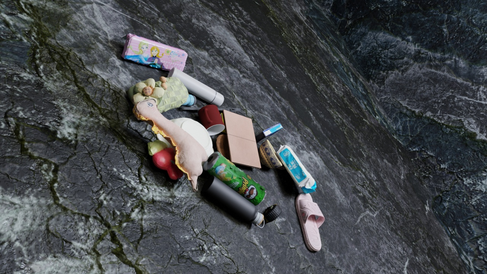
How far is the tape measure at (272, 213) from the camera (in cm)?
116.8
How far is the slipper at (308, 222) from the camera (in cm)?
130.6
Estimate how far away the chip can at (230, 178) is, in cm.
111.0
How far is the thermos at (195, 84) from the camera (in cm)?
127.8
